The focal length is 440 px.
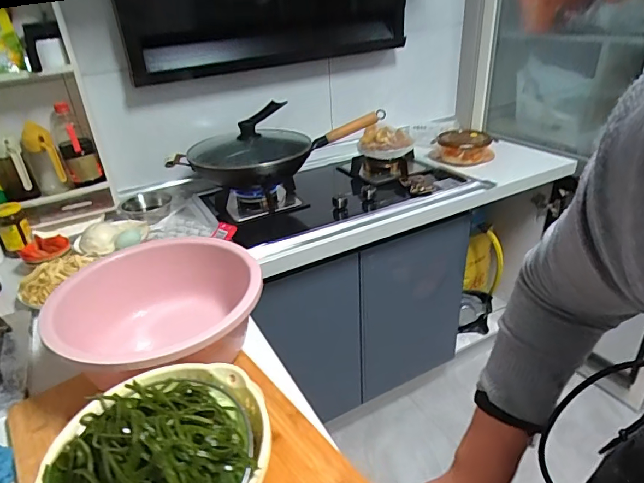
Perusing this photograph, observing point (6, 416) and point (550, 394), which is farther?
point (6, 416)

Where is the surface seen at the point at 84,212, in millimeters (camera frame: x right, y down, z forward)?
(-635, -77, 1147)

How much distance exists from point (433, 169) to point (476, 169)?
0.14 metres

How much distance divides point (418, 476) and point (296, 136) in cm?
113.4

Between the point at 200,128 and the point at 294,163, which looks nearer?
the point at 294,163

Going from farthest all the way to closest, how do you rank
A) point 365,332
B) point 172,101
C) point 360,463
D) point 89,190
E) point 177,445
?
1. point 365,332
2. point 360,463
3. point 172,101
4. point 89,190
5. point 177,445

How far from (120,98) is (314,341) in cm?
103.3

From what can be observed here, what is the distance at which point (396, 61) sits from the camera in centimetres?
172.0

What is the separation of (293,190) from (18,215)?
703mm

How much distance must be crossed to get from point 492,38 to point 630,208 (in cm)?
190.8

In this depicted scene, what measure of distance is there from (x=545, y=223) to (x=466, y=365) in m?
0.61

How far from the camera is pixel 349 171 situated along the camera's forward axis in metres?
1.50

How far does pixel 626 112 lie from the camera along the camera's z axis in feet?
0.79

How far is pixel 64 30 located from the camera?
0.91 m

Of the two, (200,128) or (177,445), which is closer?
(177,445)

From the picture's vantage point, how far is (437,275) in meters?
1.89

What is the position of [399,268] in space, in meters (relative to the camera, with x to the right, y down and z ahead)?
(0.302, 0.107, 1.742)

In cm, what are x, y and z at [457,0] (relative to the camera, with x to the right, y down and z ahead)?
(59.4, -106.0, 195.1)

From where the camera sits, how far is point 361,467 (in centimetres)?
140.8

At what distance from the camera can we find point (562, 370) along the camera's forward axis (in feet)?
1.40

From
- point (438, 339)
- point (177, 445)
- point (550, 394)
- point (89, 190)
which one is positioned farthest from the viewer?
point (438, 339)

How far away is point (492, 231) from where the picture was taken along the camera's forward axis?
1.65 metres

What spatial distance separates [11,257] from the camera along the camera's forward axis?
102.6 cm
